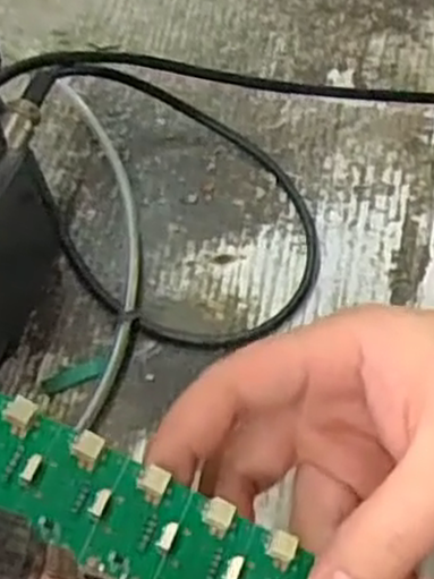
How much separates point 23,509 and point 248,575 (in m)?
0.062

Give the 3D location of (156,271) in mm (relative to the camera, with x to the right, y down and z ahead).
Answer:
(-25, -7, 359)

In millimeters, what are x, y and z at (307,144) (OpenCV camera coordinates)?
(41, -65, 388)

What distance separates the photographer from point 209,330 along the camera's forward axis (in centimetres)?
34.4

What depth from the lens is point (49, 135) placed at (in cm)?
39.3

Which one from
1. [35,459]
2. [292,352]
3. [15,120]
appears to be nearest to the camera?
[35,459]

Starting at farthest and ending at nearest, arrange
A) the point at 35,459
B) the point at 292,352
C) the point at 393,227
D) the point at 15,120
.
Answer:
1. the point at 393,227
2. the point at 15,120
3. the point at 292,352
4. the point at 35,459

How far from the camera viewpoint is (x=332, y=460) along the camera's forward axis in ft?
0.864

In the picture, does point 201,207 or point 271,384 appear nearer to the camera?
point 271,384

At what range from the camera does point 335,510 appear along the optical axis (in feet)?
0.853

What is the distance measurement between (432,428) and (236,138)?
19.5 cm

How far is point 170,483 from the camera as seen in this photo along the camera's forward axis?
233mm

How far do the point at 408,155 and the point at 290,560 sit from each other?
8.33 inches

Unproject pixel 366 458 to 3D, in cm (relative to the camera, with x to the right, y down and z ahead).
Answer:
(4.6, 5.2, 26.4)

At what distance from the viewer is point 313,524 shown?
0.262m

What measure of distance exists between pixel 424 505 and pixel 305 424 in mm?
51

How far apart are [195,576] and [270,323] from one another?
135mm

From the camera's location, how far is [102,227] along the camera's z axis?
0.370 metres

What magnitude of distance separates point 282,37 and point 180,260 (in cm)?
13.2

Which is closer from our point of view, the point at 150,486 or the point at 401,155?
the point at 150,486

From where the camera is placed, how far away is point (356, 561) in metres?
0.221

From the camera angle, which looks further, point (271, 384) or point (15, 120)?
point (15, 120)

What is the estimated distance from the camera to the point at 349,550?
22.2 cm
